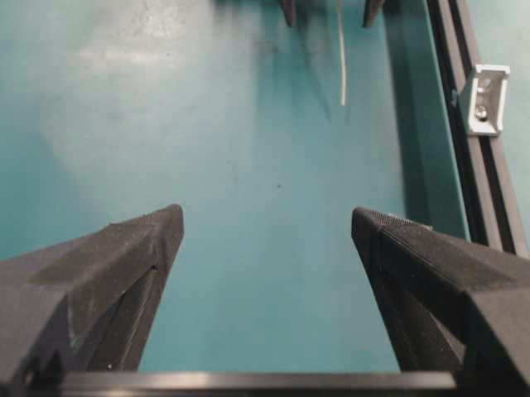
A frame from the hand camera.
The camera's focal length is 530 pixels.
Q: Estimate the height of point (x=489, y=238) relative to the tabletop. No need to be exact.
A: 0.04 m
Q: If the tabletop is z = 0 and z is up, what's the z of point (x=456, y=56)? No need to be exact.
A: 0.04 m
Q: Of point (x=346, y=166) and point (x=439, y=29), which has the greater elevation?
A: point (x=439, y=29)
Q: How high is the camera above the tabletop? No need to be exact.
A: 0.26 m
